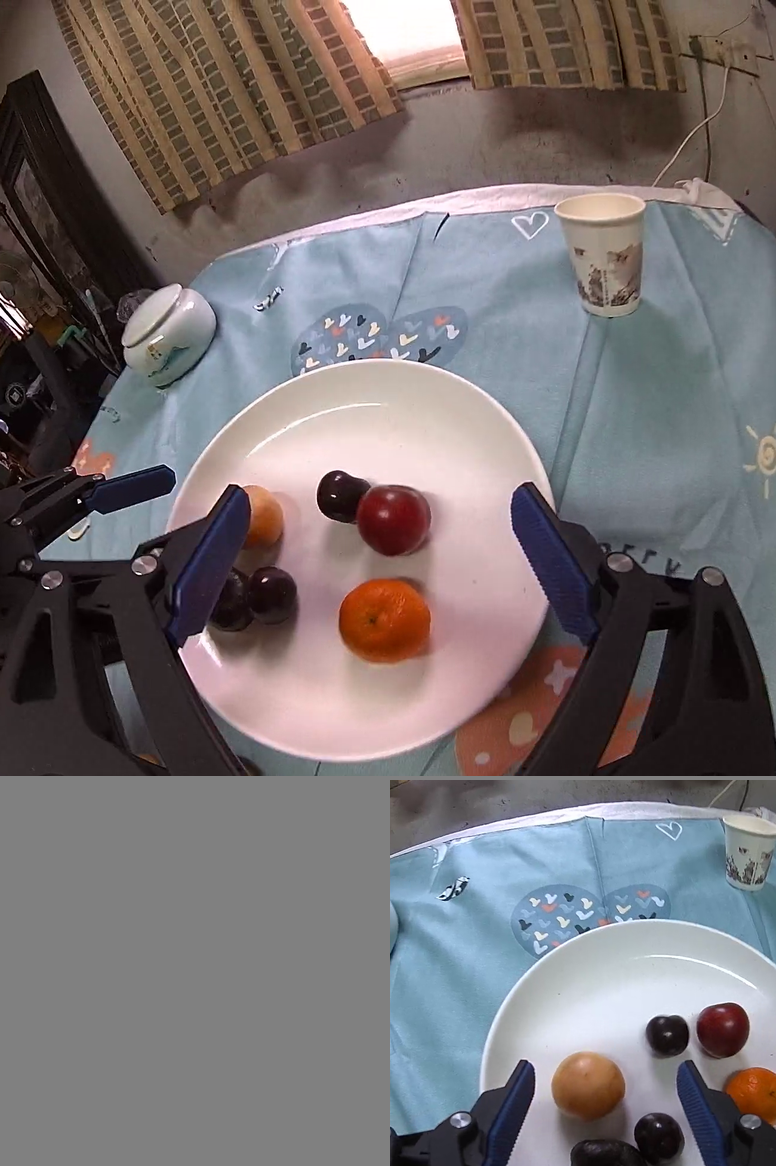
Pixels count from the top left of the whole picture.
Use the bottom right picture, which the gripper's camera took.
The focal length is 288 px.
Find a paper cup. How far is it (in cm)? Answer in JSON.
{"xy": [749, 853], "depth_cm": 26.9}
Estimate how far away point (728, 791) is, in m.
0.759
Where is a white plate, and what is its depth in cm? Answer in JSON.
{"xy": [605, 955], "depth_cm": 23.2}
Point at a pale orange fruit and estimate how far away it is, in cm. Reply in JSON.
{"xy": [588, 1085], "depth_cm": 16.1}
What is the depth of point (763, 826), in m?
0.258
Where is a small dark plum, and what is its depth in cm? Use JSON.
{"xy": [667, 1035], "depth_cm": 18.8}
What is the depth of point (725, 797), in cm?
78.3
